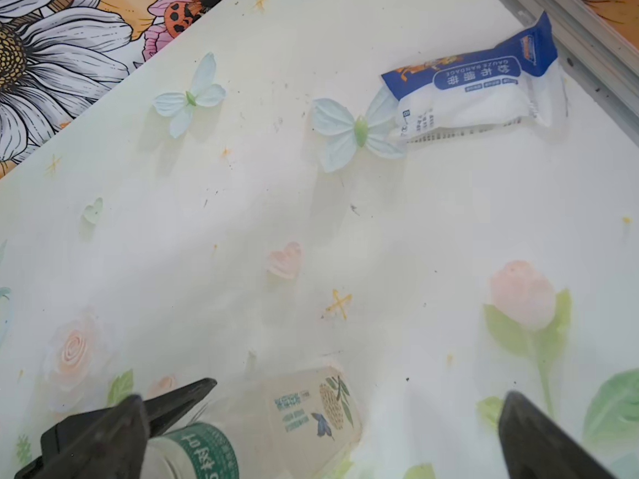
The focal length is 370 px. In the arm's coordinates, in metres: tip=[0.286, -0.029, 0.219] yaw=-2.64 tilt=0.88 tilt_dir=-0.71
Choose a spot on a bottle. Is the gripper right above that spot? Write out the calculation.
Bottle: pixel (194, 464)
Spot straight below the gripper: (433, 364)
Error right in the picture ≈ -0.079 m
Error up in the picture ≈ -0.031 m
Picture right, in the arm's axes = (cos(yaw), sin(yaw)) = (cos(-2.64), sin(-2.64)) = (-0.877, -0.481)
Picture up, in the arm's axes = (-sin(yaw), cos(yaw)) = (0.481, -0.877)
Move = error right × picture right + error up × picture up = -0.079 × (-0.877, -0.481) + (-0.031) × (0.481, -0.877) = (0.054, 0.065) m
New position = tip + move = (0.286, -0.029) + (0.054, 0.065) = (0.340, 0.036) m
Distance to move = √(0.054² + 0.065²) = 0.085 m
Lined up (within 0.02 m)? 0.085 ≥ 0.02, so no
